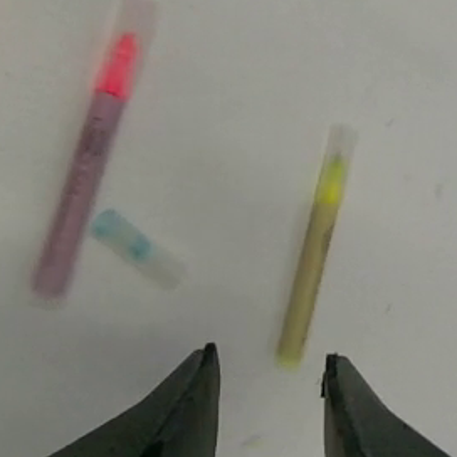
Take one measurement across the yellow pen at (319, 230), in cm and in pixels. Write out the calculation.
Real size ~ 12.1 cm
Endpoints: (286, 366), (345, 126)
Size in pixels = sqrt((345 - 286)**2 + (366 - 126)**2) = 247 px
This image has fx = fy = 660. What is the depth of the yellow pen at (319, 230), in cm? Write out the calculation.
Depth = focal length * real size / size in pixels = 660 * 12.1 / 247 = 32.3 cm
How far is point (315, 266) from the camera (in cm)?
32.0
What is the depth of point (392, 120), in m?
0.346
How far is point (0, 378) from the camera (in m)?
0.232
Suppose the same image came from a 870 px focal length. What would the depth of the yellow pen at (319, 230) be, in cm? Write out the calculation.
Depth = focal length * real size / size in pixels = 870 * 12.1 / 247 = 42.6 cm
